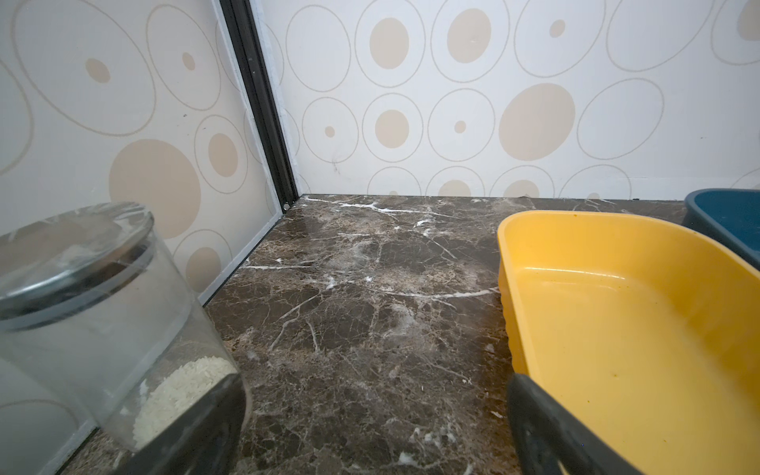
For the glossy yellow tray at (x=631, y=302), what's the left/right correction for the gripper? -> For the glossy yellow tray: 24 cm right.
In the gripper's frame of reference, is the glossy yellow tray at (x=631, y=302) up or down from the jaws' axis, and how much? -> It's 7 cm down in the gripper's frame.
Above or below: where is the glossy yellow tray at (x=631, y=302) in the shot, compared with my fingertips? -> The glossy yellow tray at (x=631, y=302) appears above the fingertips in the shot.
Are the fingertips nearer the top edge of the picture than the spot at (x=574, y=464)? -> Yes.
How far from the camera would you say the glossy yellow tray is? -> Close to 24 cm.
